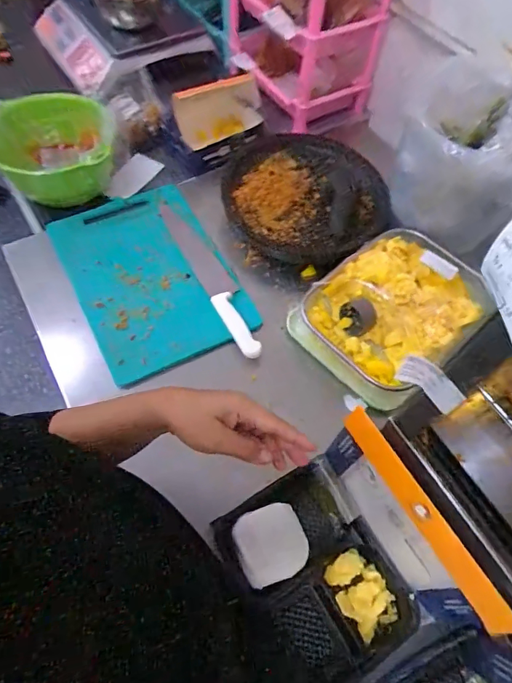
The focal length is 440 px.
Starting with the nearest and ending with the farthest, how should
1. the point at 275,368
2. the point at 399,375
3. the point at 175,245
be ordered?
the point at 399,375 < the point at 275,368 < the point at 175,245

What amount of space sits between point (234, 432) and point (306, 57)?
0.823 meters

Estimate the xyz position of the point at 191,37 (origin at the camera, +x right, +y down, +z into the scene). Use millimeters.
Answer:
(-144, -680, 980)

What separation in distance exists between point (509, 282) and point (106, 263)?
26.32 inches

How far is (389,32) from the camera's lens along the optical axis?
36.13 inches

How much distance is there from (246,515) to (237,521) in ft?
0.044

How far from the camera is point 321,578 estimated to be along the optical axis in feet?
1.734

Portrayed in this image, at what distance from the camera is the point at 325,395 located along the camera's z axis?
663mm

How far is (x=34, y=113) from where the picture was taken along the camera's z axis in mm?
811

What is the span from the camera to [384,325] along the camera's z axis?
2.306 feet

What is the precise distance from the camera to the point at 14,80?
1142 millimetres

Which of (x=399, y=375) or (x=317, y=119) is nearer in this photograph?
(x=399, y=375)

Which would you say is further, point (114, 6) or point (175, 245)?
point (114, 6)

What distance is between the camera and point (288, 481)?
0.554m

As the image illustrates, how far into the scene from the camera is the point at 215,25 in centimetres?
114.8

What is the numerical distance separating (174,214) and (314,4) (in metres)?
0.454

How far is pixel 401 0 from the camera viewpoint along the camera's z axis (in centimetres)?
87.3

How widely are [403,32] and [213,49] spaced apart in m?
0.423

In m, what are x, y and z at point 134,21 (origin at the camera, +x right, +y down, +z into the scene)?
(-0.258, -0.679, 0.930)

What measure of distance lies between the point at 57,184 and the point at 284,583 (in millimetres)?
836

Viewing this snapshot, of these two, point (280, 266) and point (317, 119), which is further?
point (317, 119)

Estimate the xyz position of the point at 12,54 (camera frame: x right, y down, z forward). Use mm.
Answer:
(-613, -723, 1104)

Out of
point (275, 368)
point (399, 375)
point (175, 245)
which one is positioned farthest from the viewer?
point (175, 245)
